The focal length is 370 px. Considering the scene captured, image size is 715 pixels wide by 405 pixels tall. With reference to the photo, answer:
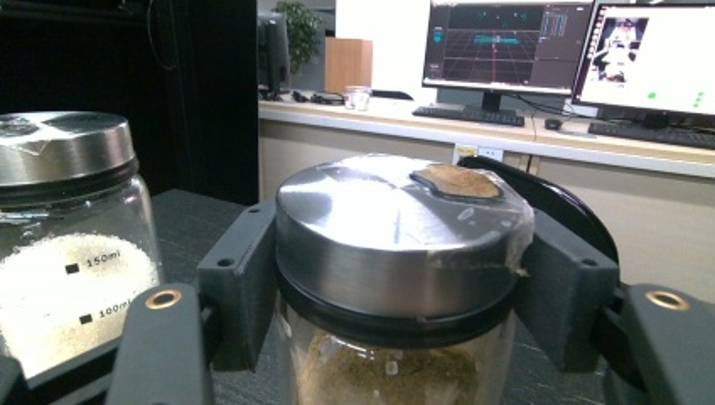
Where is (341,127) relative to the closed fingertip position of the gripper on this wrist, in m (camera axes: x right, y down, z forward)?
(-0.070, -0.311, 1.377)

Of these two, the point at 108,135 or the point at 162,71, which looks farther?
the point at 162,71

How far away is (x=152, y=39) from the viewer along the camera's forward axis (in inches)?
50.48

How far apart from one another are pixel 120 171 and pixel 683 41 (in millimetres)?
1680

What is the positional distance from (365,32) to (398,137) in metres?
2.737

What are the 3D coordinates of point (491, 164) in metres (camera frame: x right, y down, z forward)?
(0.303, -0.085, 0.823)

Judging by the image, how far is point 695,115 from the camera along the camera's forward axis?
126.2cm

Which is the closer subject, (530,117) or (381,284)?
(381,284)

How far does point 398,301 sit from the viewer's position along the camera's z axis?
6.8 centimetres

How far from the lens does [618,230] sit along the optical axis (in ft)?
4.034

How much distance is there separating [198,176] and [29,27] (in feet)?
2.129

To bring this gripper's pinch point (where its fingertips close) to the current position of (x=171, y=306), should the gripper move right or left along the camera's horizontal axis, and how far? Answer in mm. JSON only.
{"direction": "left", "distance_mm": 41}

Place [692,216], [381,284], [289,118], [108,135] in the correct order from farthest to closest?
1. [289,118]
2. [692,216]
3. [108,135]
4. [381,284]

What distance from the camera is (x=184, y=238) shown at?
555 mm

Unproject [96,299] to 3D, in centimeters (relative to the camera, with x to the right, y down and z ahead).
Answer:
(-12.5, 4.7, 17.5)

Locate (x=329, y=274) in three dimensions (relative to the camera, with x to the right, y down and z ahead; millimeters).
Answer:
(-5, 14, 71)

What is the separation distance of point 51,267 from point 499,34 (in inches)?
64.17

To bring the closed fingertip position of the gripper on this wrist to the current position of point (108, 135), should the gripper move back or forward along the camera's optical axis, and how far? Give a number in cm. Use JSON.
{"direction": "forward", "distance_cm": 5.6}

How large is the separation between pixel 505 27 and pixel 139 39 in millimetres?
1365

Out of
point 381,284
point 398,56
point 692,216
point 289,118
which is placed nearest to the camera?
point 381,284

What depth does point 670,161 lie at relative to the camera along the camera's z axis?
1.087m

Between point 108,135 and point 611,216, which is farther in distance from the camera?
point 611,216

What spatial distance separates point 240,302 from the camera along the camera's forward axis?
2.81 inches

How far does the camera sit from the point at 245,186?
1448mm

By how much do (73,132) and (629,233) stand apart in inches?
58.63

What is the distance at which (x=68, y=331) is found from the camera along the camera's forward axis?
17.2cm

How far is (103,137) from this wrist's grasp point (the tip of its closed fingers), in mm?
140
